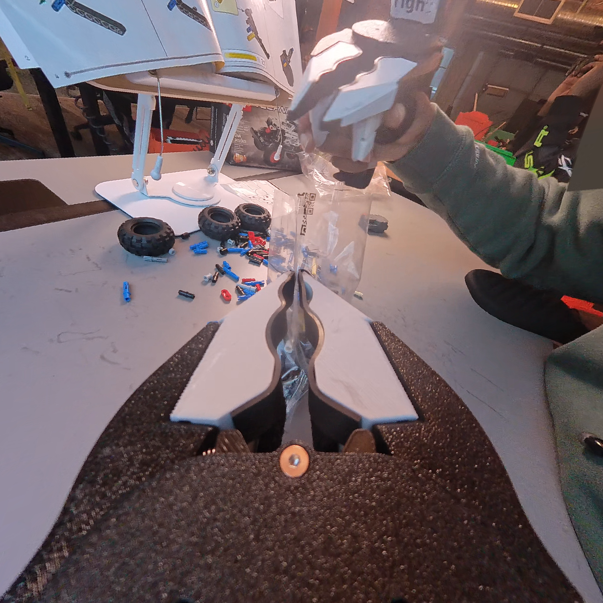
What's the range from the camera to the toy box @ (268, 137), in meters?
Close to 0.561 m.
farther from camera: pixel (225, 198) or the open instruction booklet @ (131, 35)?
Pixel (225, 198) is deeper.
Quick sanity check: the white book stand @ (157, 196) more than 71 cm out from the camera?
nope
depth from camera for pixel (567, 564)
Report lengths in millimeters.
Roughly 175 mm from the viewpoint.
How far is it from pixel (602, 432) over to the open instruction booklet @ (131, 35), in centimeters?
Roughly 51.2 cm.
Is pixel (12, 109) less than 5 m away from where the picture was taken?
yep
